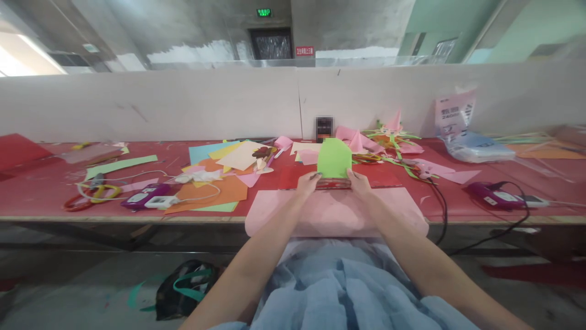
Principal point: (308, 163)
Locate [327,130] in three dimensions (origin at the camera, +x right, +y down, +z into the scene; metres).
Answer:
(0.096, -0.224, 0.732)

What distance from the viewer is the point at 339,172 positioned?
0.44 meters

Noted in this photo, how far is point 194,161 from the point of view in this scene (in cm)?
60.4

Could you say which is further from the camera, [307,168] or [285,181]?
[307,168]

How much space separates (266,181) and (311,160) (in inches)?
8.47

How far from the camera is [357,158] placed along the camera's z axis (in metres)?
0.60

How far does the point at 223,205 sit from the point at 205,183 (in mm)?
152

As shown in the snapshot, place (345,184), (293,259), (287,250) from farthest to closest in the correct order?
1. (345,184)
2. (287,250)
3. (293,259)

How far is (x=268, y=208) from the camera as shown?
39.8 cm

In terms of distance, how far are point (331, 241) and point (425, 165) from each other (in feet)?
1.57

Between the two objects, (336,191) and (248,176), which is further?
(248,176)

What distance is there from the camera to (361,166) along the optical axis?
55.7 cm

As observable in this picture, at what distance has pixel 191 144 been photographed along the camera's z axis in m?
0.79

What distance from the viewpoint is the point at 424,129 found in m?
0.74

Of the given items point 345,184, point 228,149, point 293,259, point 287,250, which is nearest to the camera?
point 293,259

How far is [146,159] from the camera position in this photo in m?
0.66

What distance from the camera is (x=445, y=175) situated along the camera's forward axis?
1.699 ft

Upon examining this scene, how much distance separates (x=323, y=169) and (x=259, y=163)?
268mm

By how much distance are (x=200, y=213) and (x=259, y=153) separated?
1.147 feet

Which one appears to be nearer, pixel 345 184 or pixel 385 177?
pixel 345 184

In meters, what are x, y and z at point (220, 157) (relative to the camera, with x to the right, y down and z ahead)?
(-0.376, -0.036, 0.620)

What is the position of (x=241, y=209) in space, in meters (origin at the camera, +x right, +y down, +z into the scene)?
(-0.183, 0.166, 0.399)

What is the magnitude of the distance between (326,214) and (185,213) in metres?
0.38
